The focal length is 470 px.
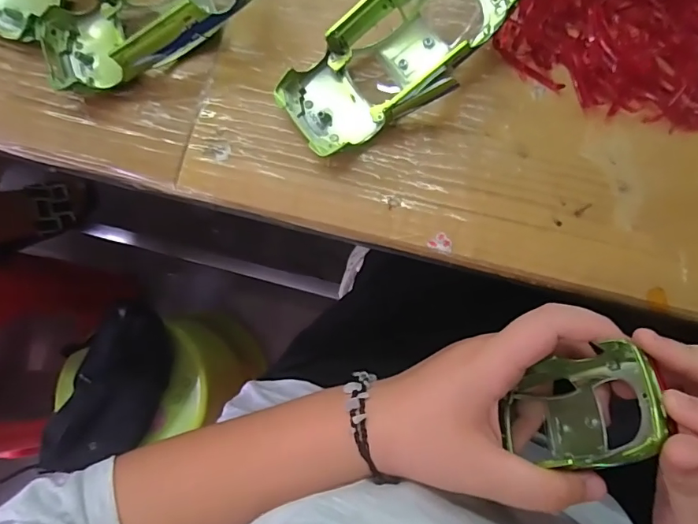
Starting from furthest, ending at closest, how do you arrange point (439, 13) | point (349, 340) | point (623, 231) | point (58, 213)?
point (58, 213) → point (349, 340) → point (439, 13) → point (623, 231)

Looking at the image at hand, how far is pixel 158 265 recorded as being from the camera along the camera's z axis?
1.36 meters

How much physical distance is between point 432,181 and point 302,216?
0.241 feet

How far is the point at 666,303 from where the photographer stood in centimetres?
23.2

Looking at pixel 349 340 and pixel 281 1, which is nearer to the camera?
pixel 281 1

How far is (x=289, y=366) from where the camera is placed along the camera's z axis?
0.46m

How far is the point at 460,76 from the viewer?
0.26 meters

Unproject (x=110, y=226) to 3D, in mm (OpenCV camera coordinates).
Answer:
(-468, -70, 961)

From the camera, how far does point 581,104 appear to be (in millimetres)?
252

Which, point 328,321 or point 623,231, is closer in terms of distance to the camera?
point 623,231

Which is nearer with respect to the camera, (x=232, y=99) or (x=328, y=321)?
(x=232, y=99)

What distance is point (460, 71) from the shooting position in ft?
0.85

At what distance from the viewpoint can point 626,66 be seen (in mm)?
248

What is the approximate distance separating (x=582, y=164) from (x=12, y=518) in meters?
0.37

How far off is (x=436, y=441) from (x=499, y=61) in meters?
0.21

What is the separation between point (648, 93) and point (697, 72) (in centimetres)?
2.9

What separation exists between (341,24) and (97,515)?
294 millimetres

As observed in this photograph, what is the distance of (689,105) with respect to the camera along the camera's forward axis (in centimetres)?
24.2

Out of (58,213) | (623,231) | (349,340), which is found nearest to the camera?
(623,231)

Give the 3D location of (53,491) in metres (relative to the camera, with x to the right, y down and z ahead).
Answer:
(-0.168, 0.132, 0.279)

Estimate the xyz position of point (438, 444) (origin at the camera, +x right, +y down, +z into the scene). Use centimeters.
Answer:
(4.5, 9.1, 22.8)

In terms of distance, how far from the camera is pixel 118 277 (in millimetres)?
1269

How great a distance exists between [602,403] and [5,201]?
97.6 cm
